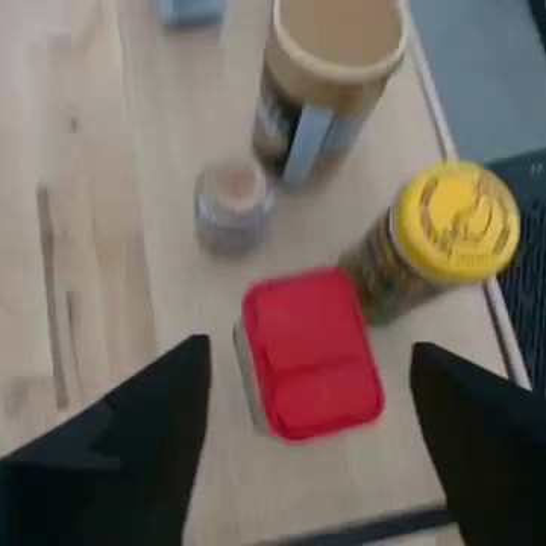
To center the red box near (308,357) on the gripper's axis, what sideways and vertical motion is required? right 0.005 m, then down 0.041 m
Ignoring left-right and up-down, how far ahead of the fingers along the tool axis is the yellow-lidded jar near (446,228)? approximately 0.083 m
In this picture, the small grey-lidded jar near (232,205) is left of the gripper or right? left
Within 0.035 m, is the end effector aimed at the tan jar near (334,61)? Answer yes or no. no
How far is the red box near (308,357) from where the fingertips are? approximately 0.084 m
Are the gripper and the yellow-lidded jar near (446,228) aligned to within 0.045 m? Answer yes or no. no
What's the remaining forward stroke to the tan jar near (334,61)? approximately 0.120 m
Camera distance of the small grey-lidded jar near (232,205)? approximately 0.231 m
